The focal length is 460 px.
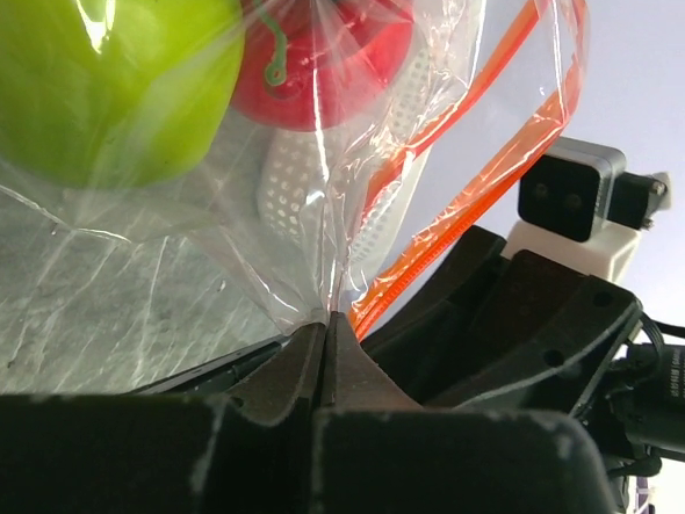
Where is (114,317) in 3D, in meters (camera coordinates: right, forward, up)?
(-0.130, 0.259, -0.035)

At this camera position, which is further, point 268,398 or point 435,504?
point 268,398

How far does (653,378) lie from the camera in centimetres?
23.4

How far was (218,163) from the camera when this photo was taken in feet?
0.985

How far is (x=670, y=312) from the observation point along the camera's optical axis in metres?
0.708

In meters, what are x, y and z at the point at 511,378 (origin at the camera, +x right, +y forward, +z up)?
(0.063, 0.166, -0.045)

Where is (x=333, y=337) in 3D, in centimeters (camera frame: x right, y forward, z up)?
(-0.2, 11.6, -2.1)

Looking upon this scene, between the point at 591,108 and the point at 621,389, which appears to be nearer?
the point at 621,389

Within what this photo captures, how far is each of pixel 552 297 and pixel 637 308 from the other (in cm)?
3.4

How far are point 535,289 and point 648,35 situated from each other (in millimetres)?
736

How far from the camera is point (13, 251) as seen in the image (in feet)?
0.608

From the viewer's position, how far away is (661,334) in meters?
0.240

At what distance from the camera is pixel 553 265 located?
211 mm

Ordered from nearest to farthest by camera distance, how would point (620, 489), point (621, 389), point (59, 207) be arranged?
point (59, 207) → point (621, 389) → point (620, 489)

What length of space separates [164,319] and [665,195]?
0.974 feet

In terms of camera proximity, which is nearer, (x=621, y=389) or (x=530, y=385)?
(x=530, y=385)

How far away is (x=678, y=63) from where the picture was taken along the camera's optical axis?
2.301ft

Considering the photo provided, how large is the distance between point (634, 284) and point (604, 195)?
63.1 centimetres

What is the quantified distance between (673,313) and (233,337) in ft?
2.261

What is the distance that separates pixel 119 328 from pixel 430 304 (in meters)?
0.183

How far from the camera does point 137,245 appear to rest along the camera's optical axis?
255mm

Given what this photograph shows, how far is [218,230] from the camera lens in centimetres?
32.6

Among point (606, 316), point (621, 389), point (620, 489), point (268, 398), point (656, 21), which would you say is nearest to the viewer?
point (268, 398)
